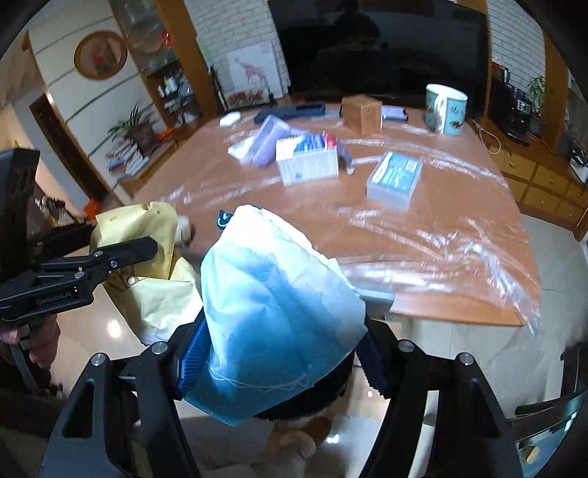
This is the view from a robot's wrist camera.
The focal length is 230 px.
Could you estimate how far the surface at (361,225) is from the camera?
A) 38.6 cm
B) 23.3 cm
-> B) 23.3 cm
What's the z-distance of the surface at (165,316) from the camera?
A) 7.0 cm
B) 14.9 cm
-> B) 14.9 cm
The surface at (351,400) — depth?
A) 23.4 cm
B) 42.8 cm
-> B) 42.8 cm
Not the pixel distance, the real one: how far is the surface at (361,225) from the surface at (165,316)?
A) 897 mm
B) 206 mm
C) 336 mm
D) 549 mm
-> B) 206 mm
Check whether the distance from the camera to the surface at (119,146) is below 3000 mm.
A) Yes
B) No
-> A) Yes
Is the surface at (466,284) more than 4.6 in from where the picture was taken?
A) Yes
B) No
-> A) Yes
